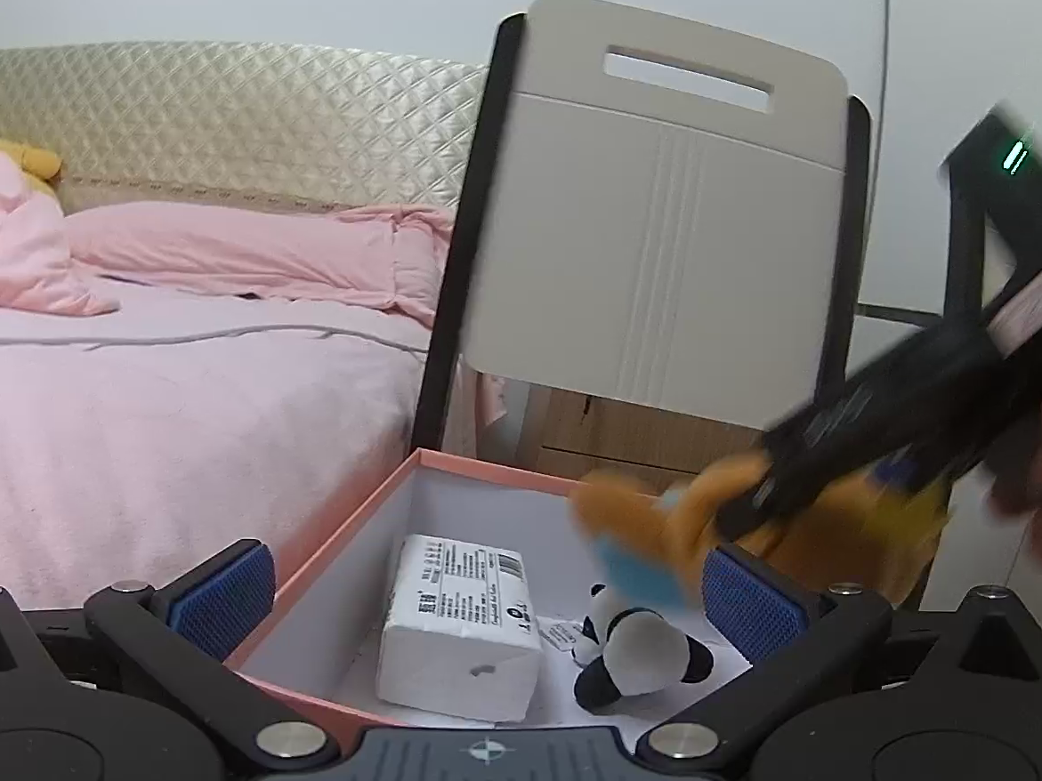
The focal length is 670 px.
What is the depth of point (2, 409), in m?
0.217
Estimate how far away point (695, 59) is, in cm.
50.6
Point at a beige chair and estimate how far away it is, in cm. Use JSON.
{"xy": [663, 237], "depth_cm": 51.3}
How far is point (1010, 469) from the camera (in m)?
0.194
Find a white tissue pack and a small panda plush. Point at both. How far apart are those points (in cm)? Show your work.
White tissue pack: at (463, 629), depth ≈ 34.8 cm
Small panda plush: at (636, 660), depth ≈ 37.9 cm
Offset in the image plane ≈ 11.1 cm
Depth offset = 37.9 - 34.8 = 3.1 cm
Distance = sqrt(offset in the image plane^2 + depth offset^2) = sqrt(11.1^2 + 3.1^2) = 11.5 cm
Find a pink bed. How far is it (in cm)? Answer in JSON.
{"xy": [49, 415], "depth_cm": 23.1}
